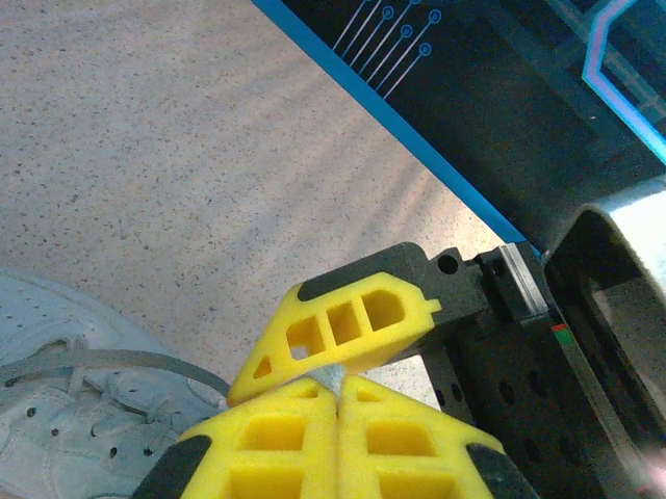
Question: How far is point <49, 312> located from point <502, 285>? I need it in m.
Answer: Close to 0.21 m.

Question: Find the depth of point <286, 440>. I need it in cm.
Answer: It's 7 cm away.

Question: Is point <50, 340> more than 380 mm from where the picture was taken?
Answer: no

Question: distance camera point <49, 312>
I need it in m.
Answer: Point <49, 312> sits about 0.20 m away.

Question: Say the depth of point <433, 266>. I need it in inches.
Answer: Around 5 in.

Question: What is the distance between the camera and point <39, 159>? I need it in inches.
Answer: About 12 in from the camera.

